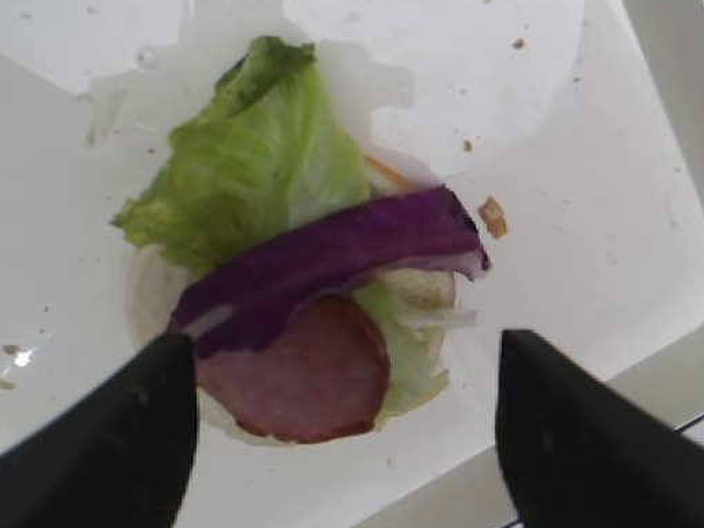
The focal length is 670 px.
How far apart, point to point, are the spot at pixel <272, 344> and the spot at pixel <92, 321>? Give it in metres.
0.068
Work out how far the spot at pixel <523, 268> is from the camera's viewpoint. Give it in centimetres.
21.5
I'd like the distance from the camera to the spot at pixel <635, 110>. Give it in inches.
7.7
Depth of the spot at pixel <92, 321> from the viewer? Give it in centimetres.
20.0
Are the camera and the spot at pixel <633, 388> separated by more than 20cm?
yes
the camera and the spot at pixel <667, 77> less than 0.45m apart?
yes
